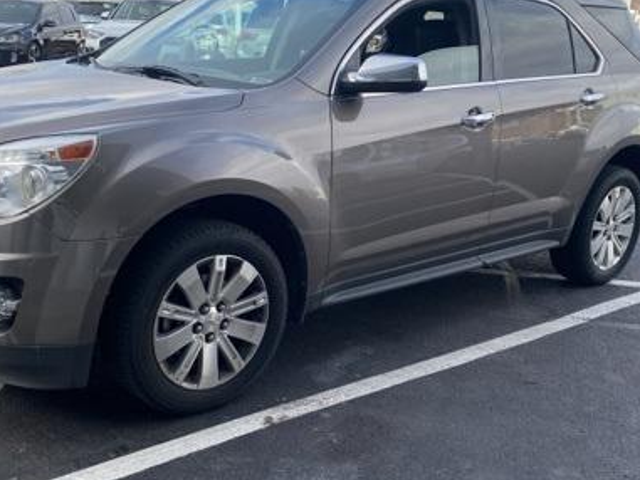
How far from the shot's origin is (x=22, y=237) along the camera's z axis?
3019 mm

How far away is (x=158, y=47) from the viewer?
453cm

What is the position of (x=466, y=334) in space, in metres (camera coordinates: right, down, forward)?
(0.80, 0.52, 4.78)

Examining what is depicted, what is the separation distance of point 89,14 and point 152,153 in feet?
88.9

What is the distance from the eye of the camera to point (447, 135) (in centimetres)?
431

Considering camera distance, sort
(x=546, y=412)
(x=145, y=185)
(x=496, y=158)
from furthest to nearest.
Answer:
(x=496, y=158), (x=546, y=412), (x=145, y=185)

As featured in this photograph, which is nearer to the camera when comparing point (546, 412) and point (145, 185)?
point (145, 185)

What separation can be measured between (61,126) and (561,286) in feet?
12.1

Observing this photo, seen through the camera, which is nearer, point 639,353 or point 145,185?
point 145,185

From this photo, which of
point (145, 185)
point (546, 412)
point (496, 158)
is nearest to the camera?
point (145, 185)

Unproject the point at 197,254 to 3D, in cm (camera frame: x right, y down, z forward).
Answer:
(-49, 6, 343)

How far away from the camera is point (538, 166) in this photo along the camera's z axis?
493cm

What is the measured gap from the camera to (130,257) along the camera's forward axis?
3316 mm

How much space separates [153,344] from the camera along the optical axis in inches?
134

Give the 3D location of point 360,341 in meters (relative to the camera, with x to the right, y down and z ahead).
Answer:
(0.21, 0.54, 4.60)

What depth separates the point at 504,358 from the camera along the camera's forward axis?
449 cm

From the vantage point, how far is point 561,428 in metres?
3.76

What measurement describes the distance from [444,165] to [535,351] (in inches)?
44.2

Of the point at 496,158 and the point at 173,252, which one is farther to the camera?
the point at 496,158

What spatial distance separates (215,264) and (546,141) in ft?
7.55

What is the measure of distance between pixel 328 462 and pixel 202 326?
2.46 ft

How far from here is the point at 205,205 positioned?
11.5ft

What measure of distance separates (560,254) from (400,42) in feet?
6.59
